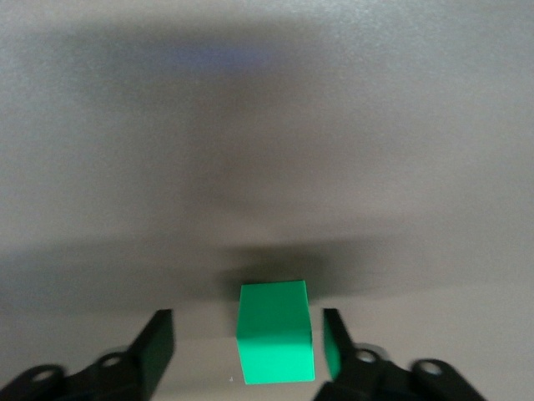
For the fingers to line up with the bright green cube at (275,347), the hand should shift 0.5 inches to the right.
